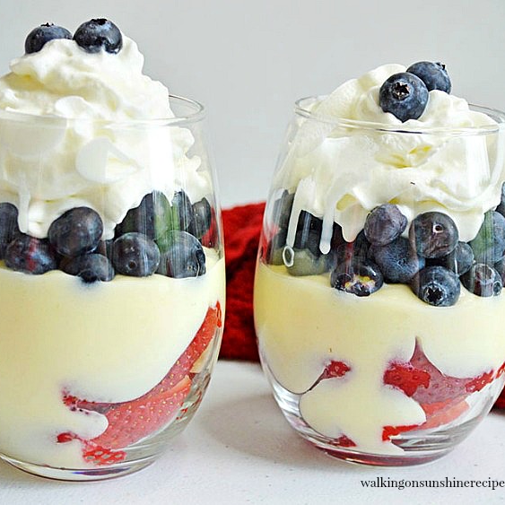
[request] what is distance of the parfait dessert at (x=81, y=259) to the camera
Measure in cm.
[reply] 47.7 centimeters or so.
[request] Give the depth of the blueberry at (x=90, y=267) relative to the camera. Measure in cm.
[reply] About 47.8 centimeters from the camera.
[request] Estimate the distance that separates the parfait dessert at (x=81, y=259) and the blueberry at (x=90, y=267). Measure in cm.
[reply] It's about 0.4 centimeters.
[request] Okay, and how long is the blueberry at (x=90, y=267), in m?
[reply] Estimated 0.017 meters.
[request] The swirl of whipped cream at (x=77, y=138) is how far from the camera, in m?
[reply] Maybe 0.478 meters.
